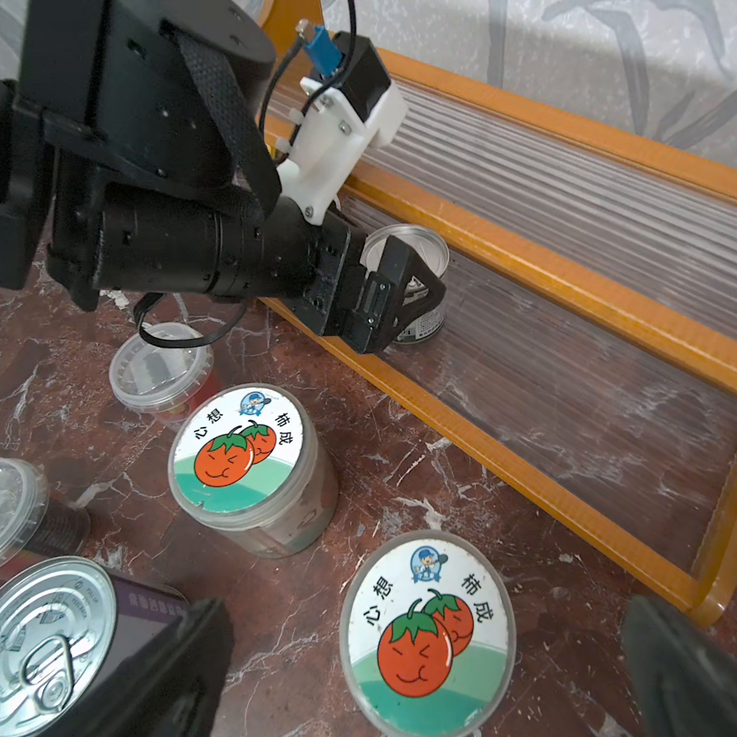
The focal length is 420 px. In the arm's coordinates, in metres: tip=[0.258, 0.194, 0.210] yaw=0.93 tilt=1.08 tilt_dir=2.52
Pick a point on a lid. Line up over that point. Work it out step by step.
Lid: at (429, 632)
Going straight down, the gripper lands at: (437, 654)
Offset right in the image: about -0.004 m
Offset up in the image: about 0.008 m
Image right, in the arm's axes = (cos(yaw), sin(yaw)) = (cos(0.93), sin(0.93)) = (0.598, 0.802)
Image up, in the arm's axes = (-sin(yaw), cos(yaw)) = (-0.802, 0.598)
Move = offset right * image right + offset up * image up = -0.004 * (0.598, 0.802) + 0.008 * (-0.802, 0.598) = (-0.009, 0.002) m
Target = tip + move = (0.258, 0.194) + (-0.009, 0.002) = (0.249, 0.196) m
Length of the move = sqrt((-0.009)^2 + 0.002^2) = 0.009 m
Already lined up (within 0.02 m)? 0.009 < 0.02, so yes
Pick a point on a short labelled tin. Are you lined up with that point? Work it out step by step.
Short labelled tin: at (69, 616)
Going straight down, the gripper lands at: (437, 654)
Offset right in the image: about -0.185 m
Offset up in the image: about 0.014 m
Image right, in the arm's axes = (cos(yaw), sin(yaw)) = (cos(0.93), sin(0.93)) = (0.598, 0.802)
Image up, in the arm's axes = (-sin(yaw), cos(yaw)) = (-0.802, 0.598)
Move = offset right * image right + offset up * image up = -0.185 * (0.598, 0.802) + 0.014 * (-0.802, 0.598) = (-0.122, -0.140) m
Target = tip + move = (0.258, 0.194) + (-0.122, -0.140) = (0.136, 0.054) m
Length of the move = sqrt((-0.122)^2 + (-0.140)^2) = 0.186 m
Lined up (within 0.02 m)? 0.186 >= 0.02, so no
